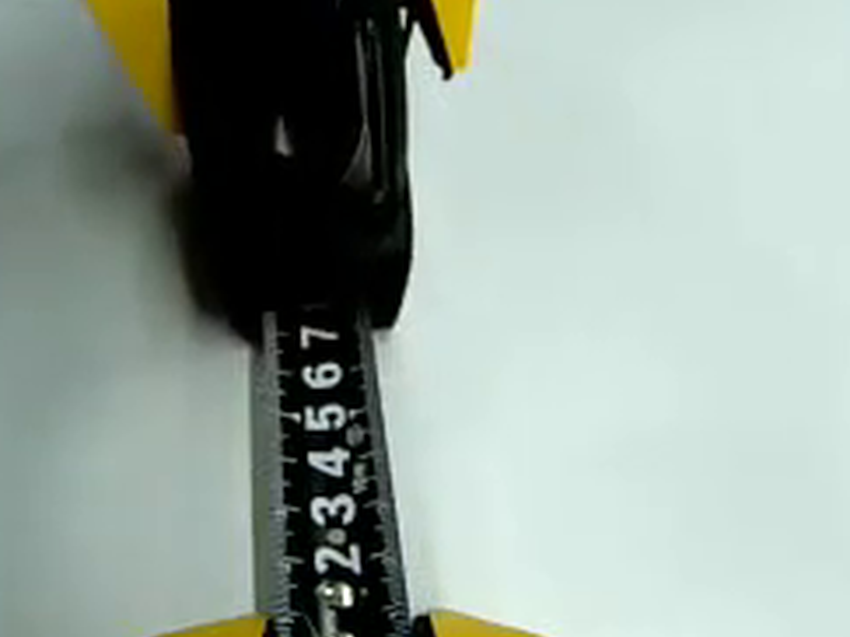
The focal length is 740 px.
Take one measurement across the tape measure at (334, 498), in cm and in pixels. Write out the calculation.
Actual span ≈ 2.3 cm
Opposite edges: (264, 502), (390, 495)
Apparent span = √((390 − 264)² + (502 − 495)²) = 126 px
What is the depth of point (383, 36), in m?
0.135
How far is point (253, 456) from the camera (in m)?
0.146
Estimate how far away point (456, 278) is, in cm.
17.6
